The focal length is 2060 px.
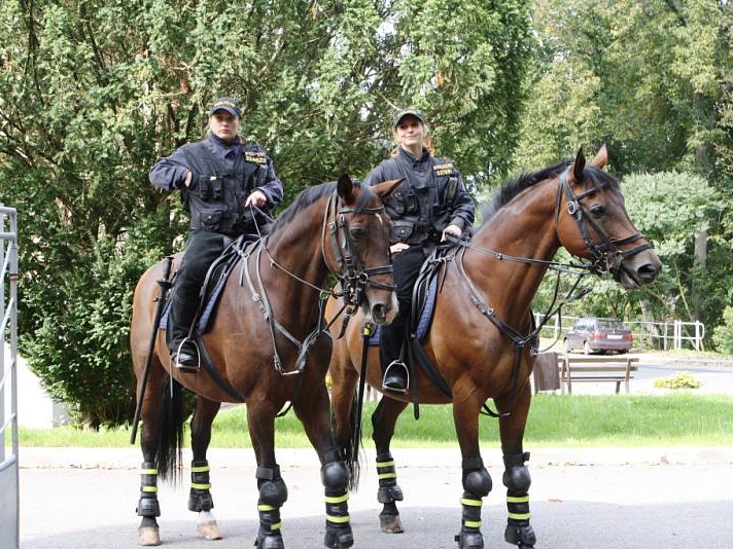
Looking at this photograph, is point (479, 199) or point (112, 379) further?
point (479, 199)

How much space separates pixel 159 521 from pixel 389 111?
44.1 ft

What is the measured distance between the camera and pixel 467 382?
14166mm

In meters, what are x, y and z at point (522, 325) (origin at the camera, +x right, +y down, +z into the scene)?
(1.08, 0.35, 14.25)

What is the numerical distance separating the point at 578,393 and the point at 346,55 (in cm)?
2125

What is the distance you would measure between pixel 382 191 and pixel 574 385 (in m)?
41.2

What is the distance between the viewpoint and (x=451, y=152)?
30770 millimetres

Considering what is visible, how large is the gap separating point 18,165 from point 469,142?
6.85 metres

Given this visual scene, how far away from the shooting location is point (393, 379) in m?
15.2

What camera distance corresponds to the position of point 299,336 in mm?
13491

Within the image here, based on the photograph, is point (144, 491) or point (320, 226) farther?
point (144, 491)

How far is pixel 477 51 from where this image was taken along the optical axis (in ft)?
94.3

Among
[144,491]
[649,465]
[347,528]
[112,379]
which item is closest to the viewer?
[347,528]

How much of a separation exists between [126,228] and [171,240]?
3.14ft

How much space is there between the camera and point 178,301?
14746mm

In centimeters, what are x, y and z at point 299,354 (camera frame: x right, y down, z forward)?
(-44, 52, 1345)

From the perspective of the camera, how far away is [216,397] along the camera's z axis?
15.4 meters

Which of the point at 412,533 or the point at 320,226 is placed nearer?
the point at 320,226

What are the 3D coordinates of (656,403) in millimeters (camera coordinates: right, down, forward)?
(5132, 2288, 36484)

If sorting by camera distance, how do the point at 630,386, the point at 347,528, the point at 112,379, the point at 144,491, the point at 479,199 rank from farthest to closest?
the point at 630,386 > the point at 479,199 > the point at 112,379 > the point at 144,491 > the point at 347,528

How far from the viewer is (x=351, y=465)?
16.9m

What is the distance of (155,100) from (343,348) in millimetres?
10304

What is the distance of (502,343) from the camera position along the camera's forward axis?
14.0m
